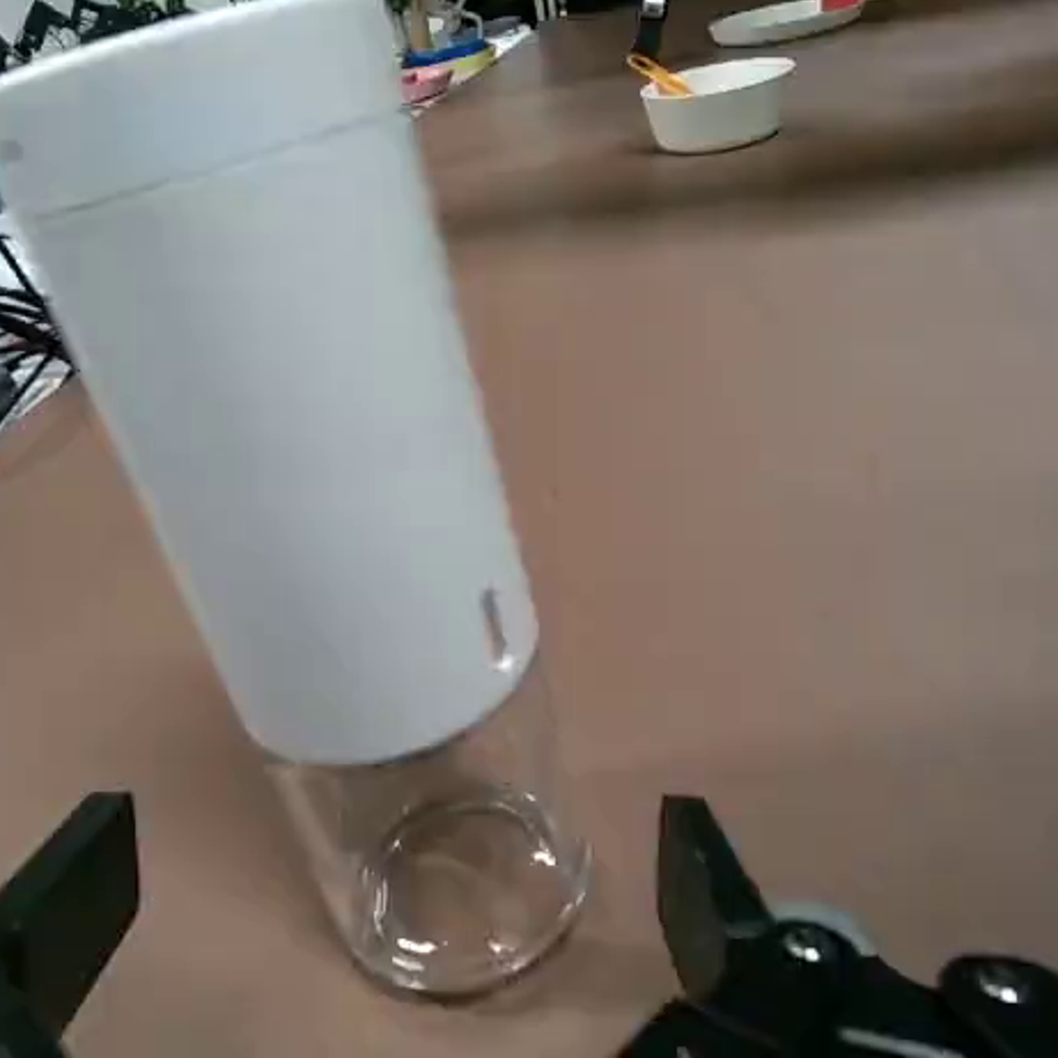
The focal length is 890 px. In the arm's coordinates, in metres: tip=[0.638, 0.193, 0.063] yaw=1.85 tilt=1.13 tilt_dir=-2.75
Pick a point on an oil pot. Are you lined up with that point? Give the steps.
Oil pot: pixel (336, 460)
Going straight down, the gripper lands at: (404, 808)
Gap right in the picture ≈ 0.008 m (measured parallel to the ground, though from here the point appears left of the landing spot)
Gap up in the picture ≈ 0.009 m
Picture right, in the arm's axes = (cos(yaw), sin(yaw)) = (cos(1.85), sin(1.85)) = (-0.276, 0.961)
Picture up, in the arm's axes = (-sin(yaw), cos(yaw)) = (-0.961, -0.276)
Move = gap right * picture right + gap up * picture up = 0.008 * (-0.276, 0.961) + 0.009 * (-0.961, -0.276) = (-0.011, 0.005) m
Target = tip + move = (0.638, 0.193) + (-0.011, 0.005) = (0.627, 0.198) m
Length of the move = sqrt((-0.011)^2 + 0.005^2) = 0.012 m
Lined up (within 0.02 m)? 0.012 < 0.02, so yes
